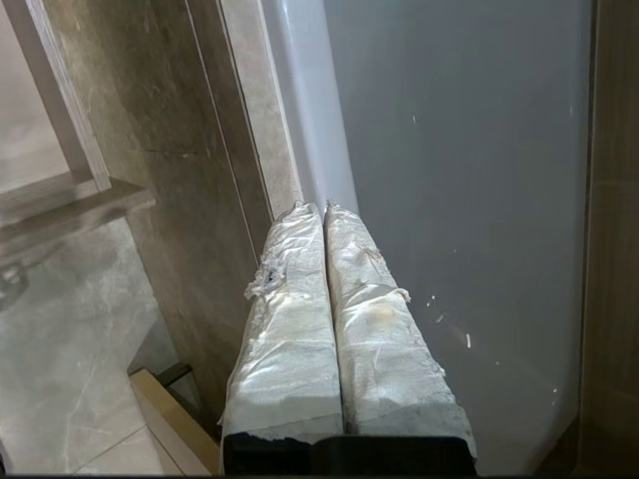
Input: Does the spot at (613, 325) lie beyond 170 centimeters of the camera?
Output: no
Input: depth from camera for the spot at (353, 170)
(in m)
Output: around 0.531 meters
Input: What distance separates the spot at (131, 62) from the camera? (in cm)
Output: around 62.3 centimeters
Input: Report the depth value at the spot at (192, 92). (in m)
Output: around 0.530 meters
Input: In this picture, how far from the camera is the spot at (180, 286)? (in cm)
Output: around 86.9 centimeters
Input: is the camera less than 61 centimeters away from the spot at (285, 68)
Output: yes
